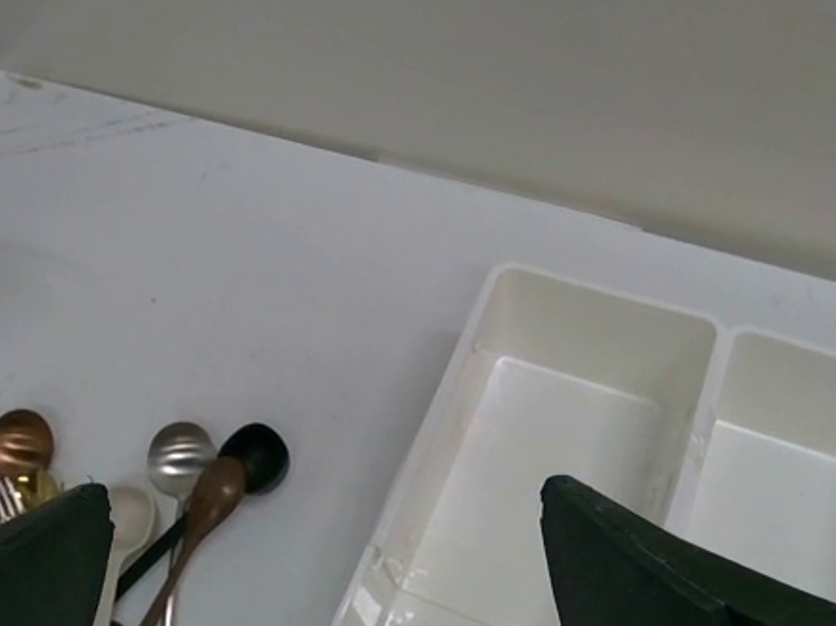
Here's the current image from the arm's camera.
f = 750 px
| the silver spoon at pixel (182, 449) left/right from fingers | 10.7 centimeters to the left |
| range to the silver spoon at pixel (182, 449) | 50.1 centimeters |
